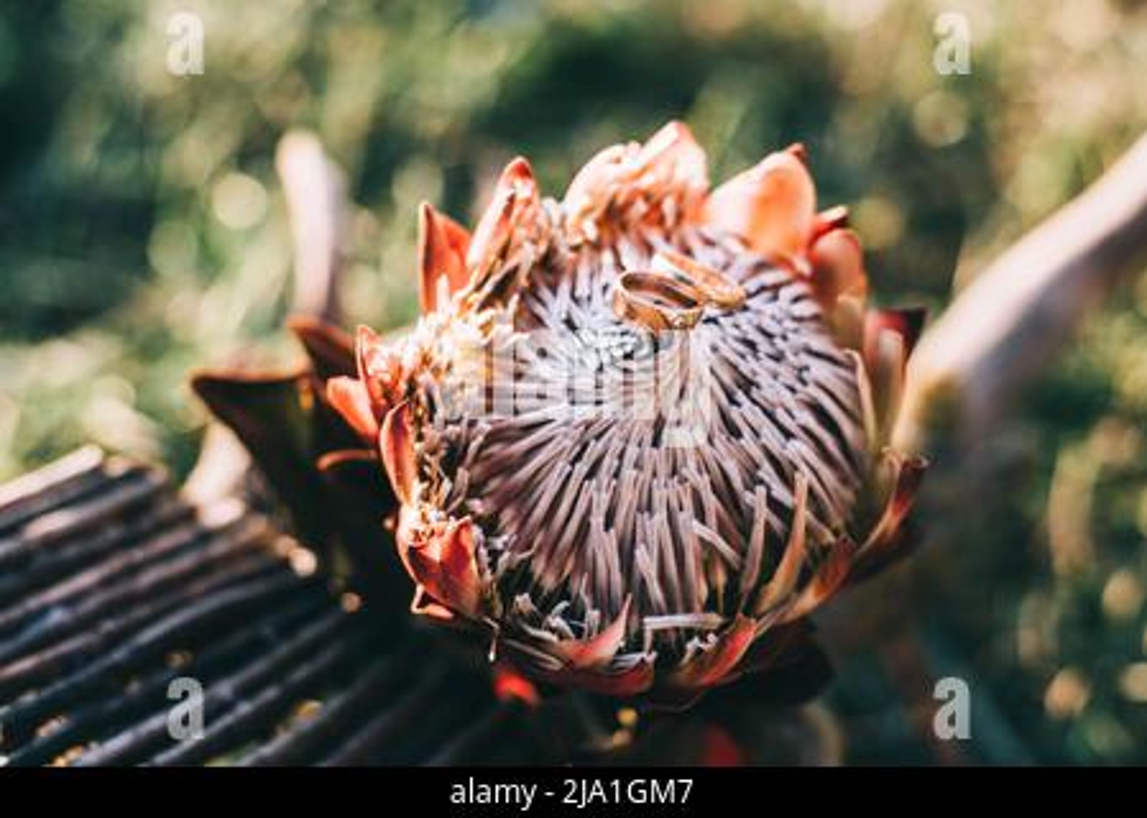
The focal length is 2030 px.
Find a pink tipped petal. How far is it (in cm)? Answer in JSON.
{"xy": [604, 678], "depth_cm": 47.0}
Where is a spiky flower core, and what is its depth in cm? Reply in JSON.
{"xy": [637, 417], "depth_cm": 46.6}
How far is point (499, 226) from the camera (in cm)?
48.4
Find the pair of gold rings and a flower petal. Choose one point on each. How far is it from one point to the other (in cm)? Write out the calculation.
Pair of gold rings: pixel (673, 292), depth: about 45.7 cm
Flower petal: pixel (790, 555), depth: about 46.6 cm
Gap in the image plane: about 6.6 cm
Depth gap = 46.6 - 45.7 = 0.9 cm
Total distance = sqrt(gap in the image plane^2 + depth gap^2) = sqrt(6.6^2 + 0.9^2) = 6.7 cm
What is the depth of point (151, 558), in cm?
56.7
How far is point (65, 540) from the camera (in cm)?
55.8
